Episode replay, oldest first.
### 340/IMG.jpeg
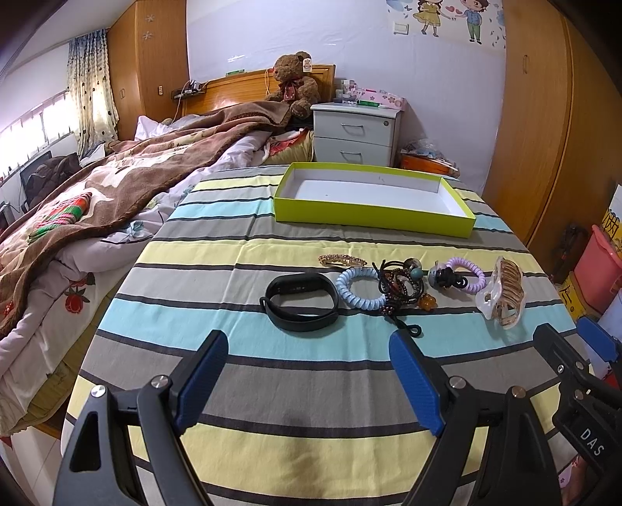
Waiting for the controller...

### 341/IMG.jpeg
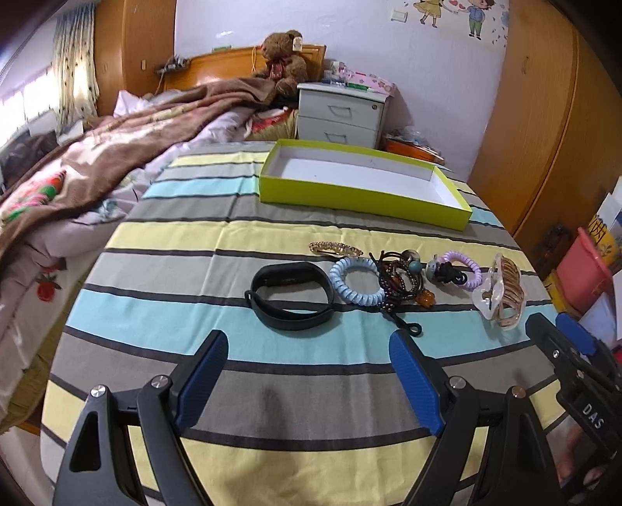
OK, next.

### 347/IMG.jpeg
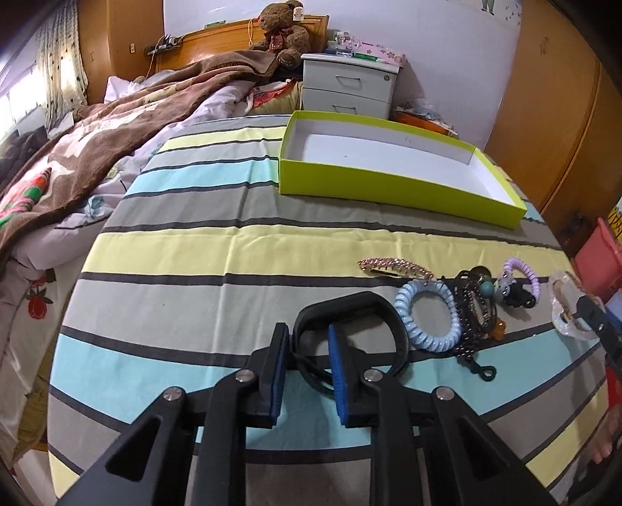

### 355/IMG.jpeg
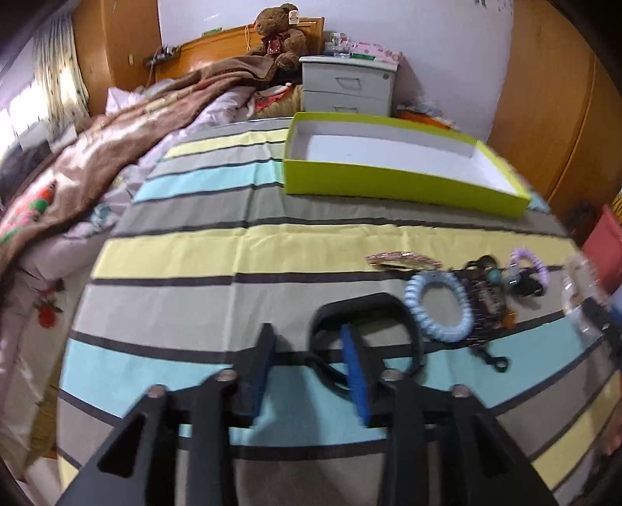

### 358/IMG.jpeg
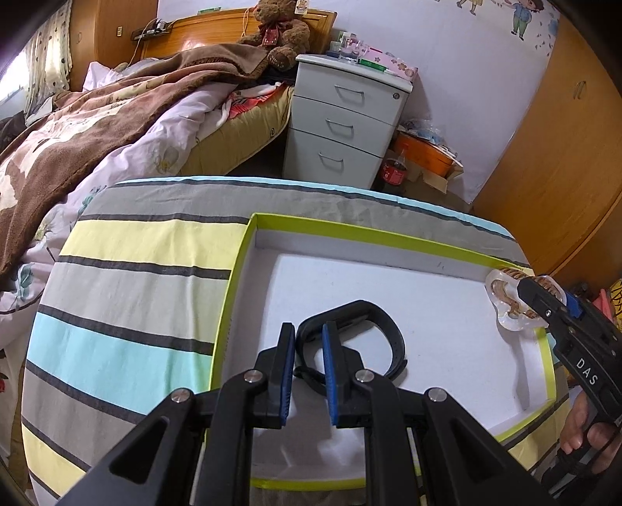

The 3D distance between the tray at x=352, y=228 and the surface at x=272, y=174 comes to 97.6 cm.
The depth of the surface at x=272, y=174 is 102.9 cm.
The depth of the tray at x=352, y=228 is 15.9 cm.
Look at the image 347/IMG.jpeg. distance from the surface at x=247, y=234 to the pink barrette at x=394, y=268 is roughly 10.7 cm
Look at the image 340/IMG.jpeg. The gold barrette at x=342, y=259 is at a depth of 24.1 cm.
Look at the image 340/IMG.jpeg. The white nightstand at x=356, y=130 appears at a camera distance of 94.8 cm.
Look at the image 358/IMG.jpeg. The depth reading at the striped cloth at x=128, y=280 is 13.8 cm.
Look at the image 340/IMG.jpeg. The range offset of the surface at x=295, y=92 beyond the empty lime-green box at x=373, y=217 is 73.8 cm.
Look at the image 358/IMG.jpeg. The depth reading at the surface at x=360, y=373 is 7.9 cm.
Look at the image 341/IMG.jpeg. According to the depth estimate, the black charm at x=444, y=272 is 19.5 cm from the camera.
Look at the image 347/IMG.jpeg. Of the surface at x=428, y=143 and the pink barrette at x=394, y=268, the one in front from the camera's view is the pink barrette at x=394, y=268.
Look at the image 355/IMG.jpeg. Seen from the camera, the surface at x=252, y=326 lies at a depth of 13.1 cm.
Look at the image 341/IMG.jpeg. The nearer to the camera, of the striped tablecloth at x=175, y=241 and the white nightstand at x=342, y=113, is the striped tablecloth.
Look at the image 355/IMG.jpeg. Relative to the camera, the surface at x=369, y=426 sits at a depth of 6.5 cm.
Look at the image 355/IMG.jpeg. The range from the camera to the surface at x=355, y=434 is 9.5 cm.
